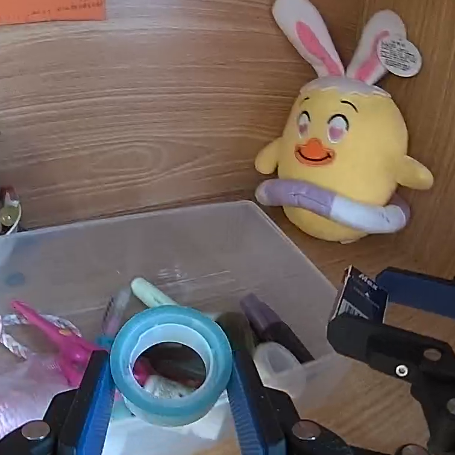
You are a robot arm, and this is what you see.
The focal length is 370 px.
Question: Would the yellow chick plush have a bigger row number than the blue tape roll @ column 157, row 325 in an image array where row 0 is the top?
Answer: no

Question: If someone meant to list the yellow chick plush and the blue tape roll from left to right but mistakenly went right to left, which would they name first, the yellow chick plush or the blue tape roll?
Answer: the yellow chick plush

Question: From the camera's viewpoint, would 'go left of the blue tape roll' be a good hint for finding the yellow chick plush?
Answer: no

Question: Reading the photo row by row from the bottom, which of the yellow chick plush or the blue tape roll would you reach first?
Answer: the blue tape roll

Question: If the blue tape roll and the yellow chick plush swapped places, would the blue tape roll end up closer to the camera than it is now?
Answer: no

